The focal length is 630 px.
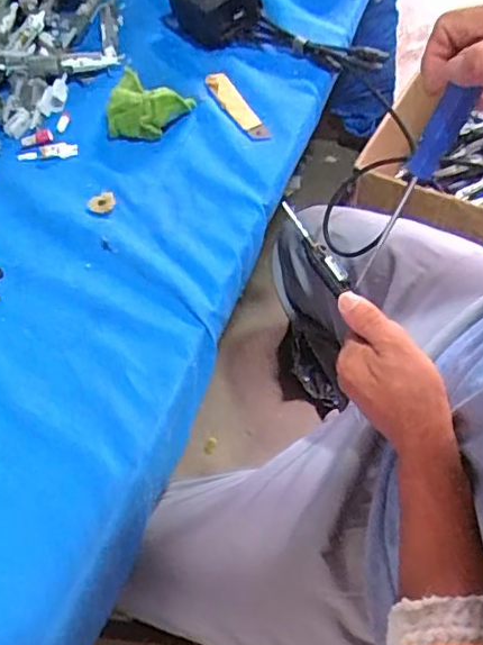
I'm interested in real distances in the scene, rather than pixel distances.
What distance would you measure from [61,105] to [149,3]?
156 mm

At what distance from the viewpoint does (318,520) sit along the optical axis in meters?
0.503

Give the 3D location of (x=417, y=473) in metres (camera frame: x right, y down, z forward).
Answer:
(0.117, 0.101, 0.412)

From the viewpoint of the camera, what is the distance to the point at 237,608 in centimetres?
50.8

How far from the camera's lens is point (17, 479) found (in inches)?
19.06

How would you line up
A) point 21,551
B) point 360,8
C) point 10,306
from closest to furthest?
point 21,551, point 10,306, point 360,8

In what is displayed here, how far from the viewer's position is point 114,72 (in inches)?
26.85

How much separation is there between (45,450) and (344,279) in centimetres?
26.8

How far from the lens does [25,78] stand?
696mm

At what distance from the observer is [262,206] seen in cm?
57.2

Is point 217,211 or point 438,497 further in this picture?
point 217,211

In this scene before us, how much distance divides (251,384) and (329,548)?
26.75 inches

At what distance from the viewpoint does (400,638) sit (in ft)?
1.153

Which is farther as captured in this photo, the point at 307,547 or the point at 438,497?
the point at 307,547

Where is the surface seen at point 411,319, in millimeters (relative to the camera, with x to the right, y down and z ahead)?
(161, -3, 585)

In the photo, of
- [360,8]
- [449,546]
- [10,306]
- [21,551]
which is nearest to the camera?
[449,546]

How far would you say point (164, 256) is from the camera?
56.3 cm

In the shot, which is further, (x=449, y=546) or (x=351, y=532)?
(x=351, y=532)

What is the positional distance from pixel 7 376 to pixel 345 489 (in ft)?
0.972

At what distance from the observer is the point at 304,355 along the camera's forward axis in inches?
46.15

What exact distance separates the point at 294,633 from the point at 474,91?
0.418 meters

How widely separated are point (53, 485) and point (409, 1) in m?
1.537

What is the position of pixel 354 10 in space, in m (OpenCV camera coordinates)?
(0.121, -0.334, 0.673)
